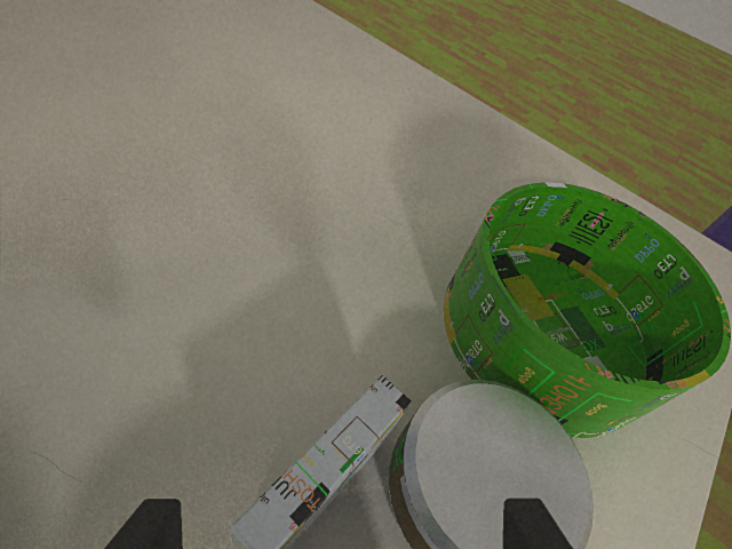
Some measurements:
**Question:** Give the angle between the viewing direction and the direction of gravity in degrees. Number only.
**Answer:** 40

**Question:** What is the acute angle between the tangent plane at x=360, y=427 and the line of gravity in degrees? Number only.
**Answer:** 90

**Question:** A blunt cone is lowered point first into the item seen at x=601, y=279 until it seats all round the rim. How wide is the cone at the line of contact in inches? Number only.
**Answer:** 5.0

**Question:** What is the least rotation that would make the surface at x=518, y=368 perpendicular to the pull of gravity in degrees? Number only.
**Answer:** 90

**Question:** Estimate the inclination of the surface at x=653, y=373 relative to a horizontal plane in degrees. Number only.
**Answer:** 89

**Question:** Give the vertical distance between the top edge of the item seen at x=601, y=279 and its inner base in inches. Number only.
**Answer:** 2.3

